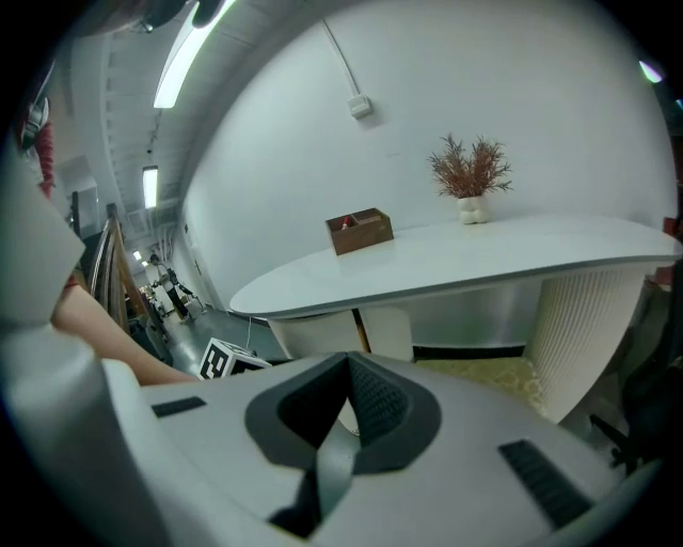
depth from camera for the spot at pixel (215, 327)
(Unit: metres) 2.114 m
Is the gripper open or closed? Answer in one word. Closed
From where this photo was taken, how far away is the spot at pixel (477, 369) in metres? 0.315 m
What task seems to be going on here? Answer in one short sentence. Someone seems to be moving a hand-held gripper near a white table with a few items on it.
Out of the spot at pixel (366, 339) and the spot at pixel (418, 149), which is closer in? the spot at pixel (366, 339)
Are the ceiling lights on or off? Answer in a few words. They are on
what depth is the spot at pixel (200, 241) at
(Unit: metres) 2.106 m
